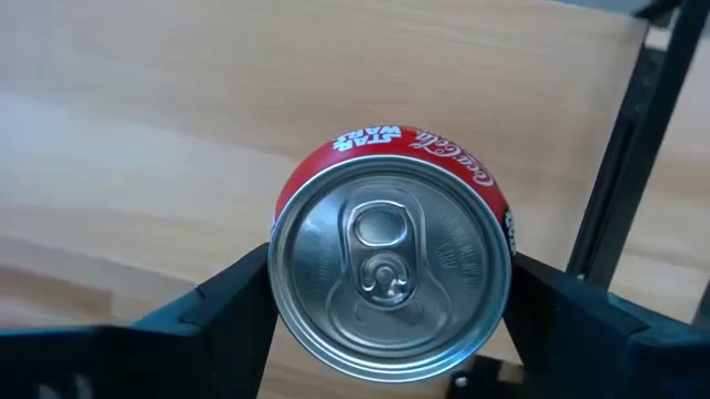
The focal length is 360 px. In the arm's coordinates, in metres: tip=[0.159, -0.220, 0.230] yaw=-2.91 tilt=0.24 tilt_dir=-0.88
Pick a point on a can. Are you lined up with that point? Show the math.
Can: pixel (393, 248)
Where the gripper would land: (397, 260)
Offset right in the picture ≈ -0.001 m
Offset up in the picture ≈ 0.010 m
Picture right, in the arm's axes = (cos(yaw), sin(yaw)) = (cos(-2.91), sin(-2.91)) = (-0.973, -0.230)
Picture up, in the arm's axes = (-sin(yaw), cos(yaw)) = (0.230, -0.973)
Move = offset right × picture right + offset up × picture up = -0.001 × (-0.973, -0.230) + 0.010 × (0.230, -0.973) = (0.003, -0.010) m
Target = tip + move = (0.159, -0.220) + (0.003, -0.010) = (0.162, -0.230) m
Distance to move = √(0.003² + (-0.010)²) = 0.010 m
Lined up (within 0.02 m)? 0.010 < 0.02, so yes
